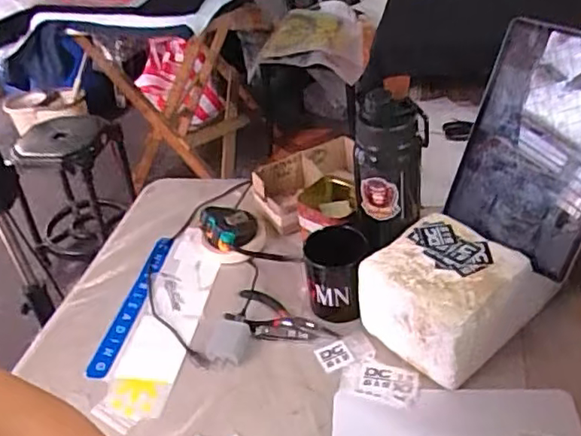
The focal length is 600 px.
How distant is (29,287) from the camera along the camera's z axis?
119.9 cm

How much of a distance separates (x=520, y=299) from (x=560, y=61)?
0.264 m

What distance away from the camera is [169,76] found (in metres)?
2.783

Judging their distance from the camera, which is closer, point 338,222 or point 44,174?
point 338,222

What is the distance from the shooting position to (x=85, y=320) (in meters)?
0.841

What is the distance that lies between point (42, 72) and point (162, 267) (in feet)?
3.848

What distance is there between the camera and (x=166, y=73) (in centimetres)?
285.0

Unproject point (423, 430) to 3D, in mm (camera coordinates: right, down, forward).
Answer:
(139, 223, 630)

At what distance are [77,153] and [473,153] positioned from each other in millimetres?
1491

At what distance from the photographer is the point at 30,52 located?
1.769m

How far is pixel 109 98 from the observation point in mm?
2766

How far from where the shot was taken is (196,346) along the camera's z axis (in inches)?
29.15

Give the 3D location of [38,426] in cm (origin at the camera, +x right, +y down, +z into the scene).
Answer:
(-15.0, 12.4, 35.8)

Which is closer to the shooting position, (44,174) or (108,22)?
(108,22)

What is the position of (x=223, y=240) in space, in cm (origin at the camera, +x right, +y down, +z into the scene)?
(-9.8, 3.3, 87.3)

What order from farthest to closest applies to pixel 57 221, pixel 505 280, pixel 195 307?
pixel 57 221 → pixel 195 307 → pixel 505 280

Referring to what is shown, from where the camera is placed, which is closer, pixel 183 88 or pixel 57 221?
pixel 57 221

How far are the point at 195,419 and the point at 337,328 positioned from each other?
0.206m

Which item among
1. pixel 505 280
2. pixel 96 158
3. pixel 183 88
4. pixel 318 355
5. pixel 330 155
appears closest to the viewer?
pixel 505 280

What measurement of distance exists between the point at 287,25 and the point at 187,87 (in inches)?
27.30

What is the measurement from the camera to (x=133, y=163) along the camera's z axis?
225.5 cm

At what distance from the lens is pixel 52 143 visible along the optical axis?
78.38 inches

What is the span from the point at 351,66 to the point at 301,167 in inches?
52.24
